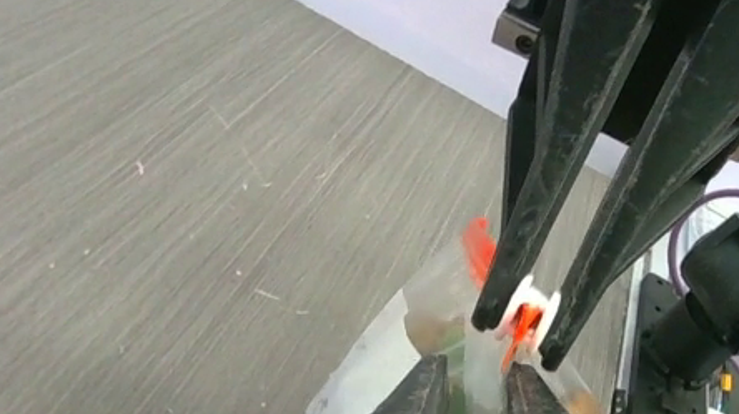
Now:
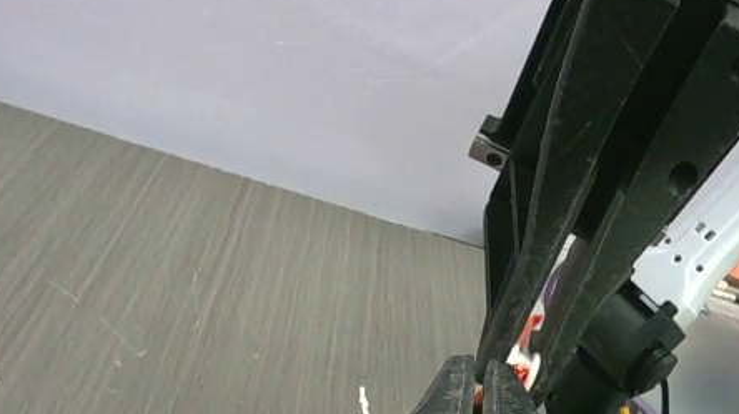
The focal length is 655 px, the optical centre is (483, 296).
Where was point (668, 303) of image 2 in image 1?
out of view
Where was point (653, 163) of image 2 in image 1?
moved
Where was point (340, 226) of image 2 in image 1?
[485, 129]
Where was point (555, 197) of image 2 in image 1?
moved
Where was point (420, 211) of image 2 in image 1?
hidden
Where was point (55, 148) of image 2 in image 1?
[249, 2]
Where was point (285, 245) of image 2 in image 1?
[426, 131]
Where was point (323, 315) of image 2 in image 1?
[442, 200]
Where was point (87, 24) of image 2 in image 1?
out of view
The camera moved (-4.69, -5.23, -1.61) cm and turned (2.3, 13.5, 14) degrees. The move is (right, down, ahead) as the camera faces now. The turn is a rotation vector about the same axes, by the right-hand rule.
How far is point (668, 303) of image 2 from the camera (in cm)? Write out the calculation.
Same point in image 1: out of view, so can't triangulate
Depth by eye ~ 50.2 cm
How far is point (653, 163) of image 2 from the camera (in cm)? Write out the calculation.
Same point in image 1: it moved, so can't triangulate
Depth by eye ~ 18.1 cm
